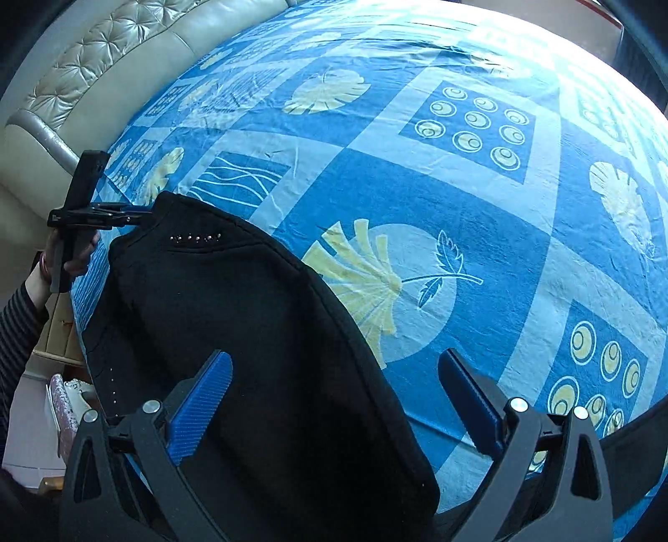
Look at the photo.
Pixel x=482, y=289 sits 15.7 cm from the camera.
The estimated depth of the pants located at x=234, y=313 from the camera is 19.0 cm.
The pants located at x=234, y=313 and pixel x=170, y=287 sit about 8.5 cm from each other.
Comparing how far pixel x=284, y=169 and pixel x=240, y=420 are from the camera, the nearer is pixel x=240, y=420.
The picture puts pixel x=517, y=201 at a depth of 16.9 cm.
